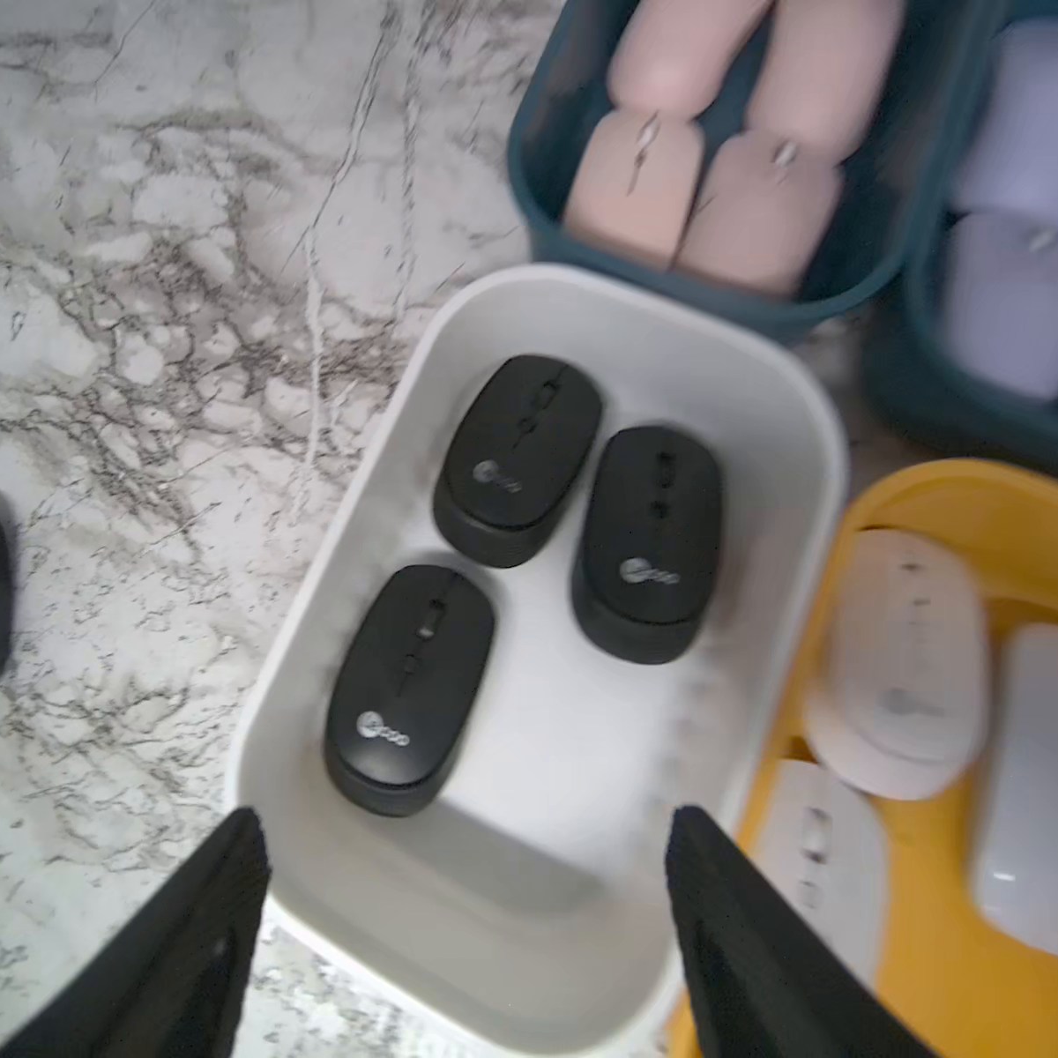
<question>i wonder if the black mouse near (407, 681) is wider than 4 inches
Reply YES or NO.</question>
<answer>NO</answer>
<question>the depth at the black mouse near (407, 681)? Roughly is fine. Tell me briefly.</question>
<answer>9 inches from the camera.</answer>
